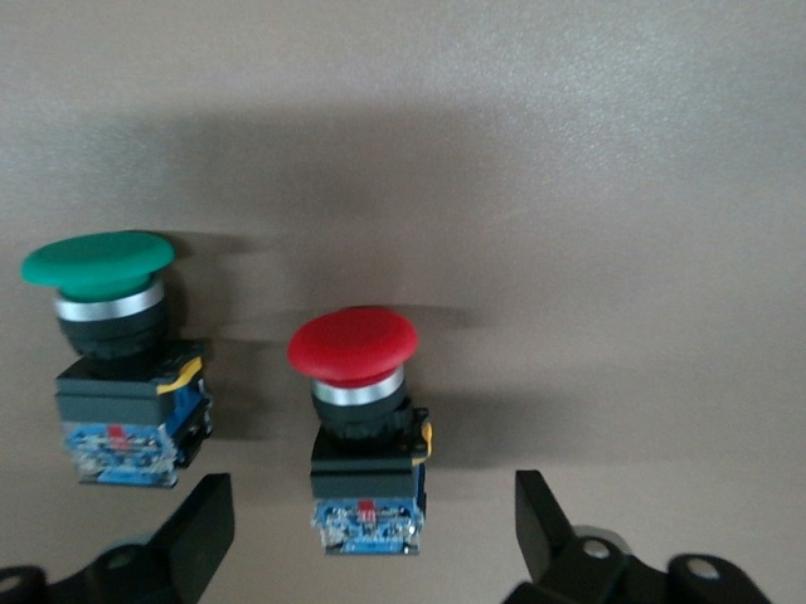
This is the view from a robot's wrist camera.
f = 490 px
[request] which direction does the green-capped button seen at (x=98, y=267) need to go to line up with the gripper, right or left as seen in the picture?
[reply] right
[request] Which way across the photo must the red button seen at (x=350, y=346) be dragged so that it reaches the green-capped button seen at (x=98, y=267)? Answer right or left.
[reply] left
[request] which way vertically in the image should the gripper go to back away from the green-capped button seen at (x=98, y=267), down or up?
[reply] down
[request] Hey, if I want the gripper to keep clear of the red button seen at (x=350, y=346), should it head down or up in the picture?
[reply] down
